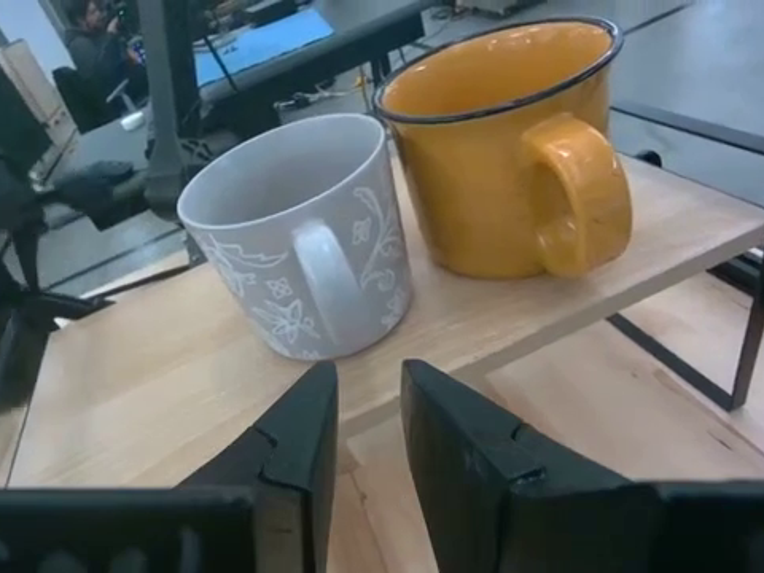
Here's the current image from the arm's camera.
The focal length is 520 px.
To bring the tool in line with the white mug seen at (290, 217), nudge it left.
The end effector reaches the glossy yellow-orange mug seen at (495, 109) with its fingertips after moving 6 cm to the right, 5 cm up and 12 cm forward.
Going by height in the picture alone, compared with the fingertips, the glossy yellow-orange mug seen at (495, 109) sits higher.
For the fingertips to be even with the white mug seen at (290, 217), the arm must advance 10 cm.
